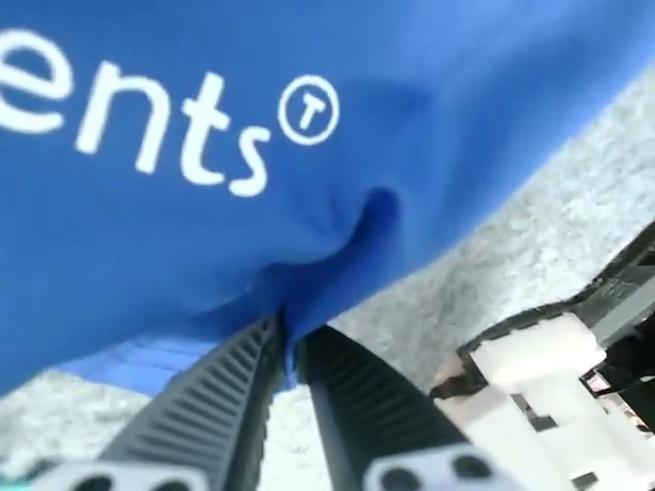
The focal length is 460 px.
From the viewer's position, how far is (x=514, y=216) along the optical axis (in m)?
0.148

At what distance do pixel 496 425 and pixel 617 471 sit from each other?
2.33 inches

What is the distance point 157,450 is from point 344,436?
0.033 meters

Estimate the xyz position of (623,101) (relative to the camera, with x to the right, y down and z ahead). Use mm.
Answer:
(83, -40, 129)

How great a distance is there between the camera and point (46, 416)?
128mm

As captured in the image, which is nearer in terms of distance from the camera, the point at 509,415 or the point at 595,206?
the point at 595,206

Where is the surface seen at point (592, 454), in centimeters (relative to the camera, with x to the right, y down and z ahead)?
(11.4, 8.9, 19.8)

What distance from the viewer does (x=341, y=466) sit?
85 mm

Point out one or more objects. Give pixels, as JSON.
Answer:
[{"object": "white lettering", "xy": [155, 123]}, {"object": "blue shirt", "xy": [338, 133]}]

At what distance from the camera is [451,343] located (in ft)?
0.632

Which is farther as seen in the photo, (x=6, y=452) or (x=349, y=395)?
(x=6, y=452)

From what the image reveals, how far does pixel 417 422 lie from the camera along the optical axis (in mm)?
87

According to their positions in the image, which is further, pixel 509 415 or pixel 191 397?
pixel 509 415

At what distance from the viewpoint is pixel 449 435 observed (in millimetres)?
84

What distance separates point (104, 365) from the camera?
0.117 metres

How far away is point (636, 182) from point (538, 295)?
57 mm

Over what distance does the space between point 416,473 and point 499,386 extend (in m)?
0.142

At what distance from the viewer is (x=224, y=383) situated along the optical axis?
0.317 feet
